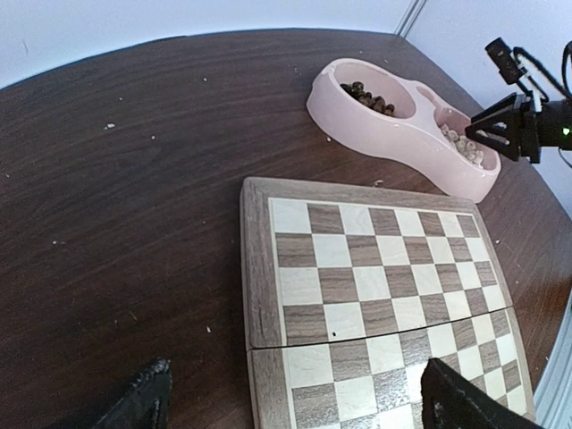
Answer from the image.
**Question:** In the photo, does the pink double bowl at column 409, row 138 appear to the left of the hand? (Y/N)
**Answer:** N

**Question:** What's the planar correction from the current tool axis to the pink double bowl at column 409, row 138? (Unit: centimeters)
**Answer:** To line the gripper up with the pink double bowl at column 409, row 138 in its own frame, it should move 13.7 cm to the right and 4.1 cm up.

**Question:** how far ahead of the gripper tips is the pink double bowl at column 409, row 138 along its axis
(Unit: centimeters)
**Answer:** About 29.2 cm along the axis.

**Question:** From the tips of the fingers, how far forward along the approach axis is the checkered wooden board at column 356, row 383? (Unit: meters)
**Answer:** Around 0.065 m to go.

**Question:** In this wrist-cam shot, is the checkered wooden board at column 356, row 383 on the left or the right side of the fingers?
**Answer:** That's right.

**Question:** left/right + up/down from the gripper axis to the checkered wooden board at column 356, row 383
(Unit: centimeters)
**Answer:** Go 4.2 cm to the right and 9.6 cm down.

